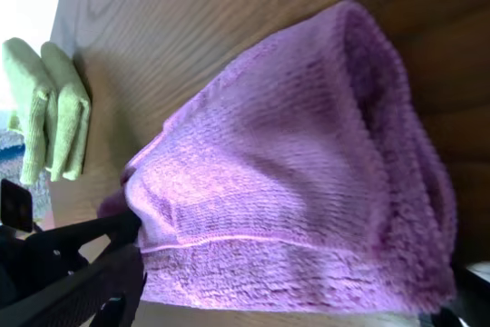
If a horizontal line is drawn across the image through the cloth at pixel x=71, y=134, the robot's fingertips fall below it.
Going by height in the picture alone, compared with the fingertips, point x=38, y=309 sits lower.
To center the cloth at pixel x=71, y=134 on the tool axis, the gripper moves 26 centimeters to the left and 5 centimeters down.
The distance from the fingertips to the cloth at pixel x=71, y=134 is 38 centimeters.
